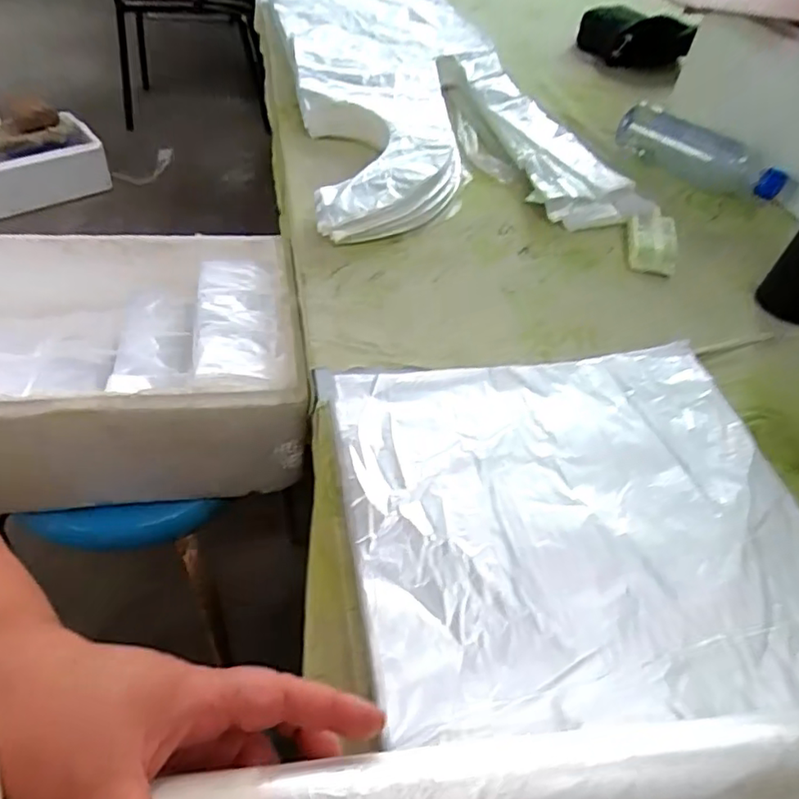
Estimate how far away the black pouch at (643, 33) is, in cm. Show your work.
Opposite edges: (578, 28), (687, 52)
True size ~ 19.2 cm
Size in pixels = sqrt((687 - 578)**2 + (52 - 28)**2) = 112 px
Focal length ~ 590 px
Distance = focal length * true size / size in pixels = 590 * 19.2 / 112 = 101.1 cm
